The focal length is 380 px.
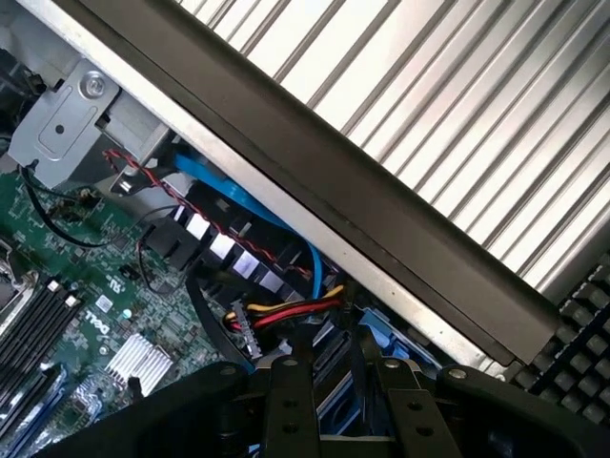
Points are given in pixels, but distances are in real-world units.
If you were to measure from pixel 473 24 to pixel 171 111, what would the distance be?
1.004ft

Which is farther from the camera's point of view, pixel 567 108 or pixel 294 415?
pixel 567 108

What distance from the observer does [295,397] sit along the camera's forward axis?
89 millimetres

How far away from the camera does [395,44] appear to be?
0.345m

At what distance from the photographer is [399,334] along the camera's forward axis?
18.6 cm

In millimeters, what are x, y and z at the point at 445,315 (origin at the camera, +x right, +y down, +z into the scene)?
(64, 37, 170)

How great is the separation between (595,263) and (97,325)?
17.34 inches

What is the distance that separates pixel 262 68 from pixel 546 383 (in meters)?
0.365

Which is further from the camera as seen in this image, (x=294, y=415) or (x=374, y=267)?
(x=374, y=267)

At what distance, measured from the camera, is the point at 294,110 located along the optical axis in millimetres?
174

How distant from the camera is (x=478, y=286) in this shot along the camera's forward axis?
0.167m

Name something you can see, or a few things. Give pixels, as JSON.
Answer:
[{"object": "blue cable", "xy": [251, 203]}]

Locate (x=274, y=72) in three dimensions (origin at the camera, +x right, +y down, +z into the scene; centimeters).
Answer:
(-2.9, -15.0, 34.7)

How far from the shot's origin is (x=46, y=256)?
0.341 m

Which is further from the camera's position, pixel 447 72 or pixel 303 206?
pixel 447 72

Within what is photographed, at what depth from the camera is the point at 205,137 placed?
175mm

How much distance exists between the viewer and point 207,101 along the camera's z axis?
0.567 feet

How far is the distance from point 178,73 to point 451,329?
0.564 feet
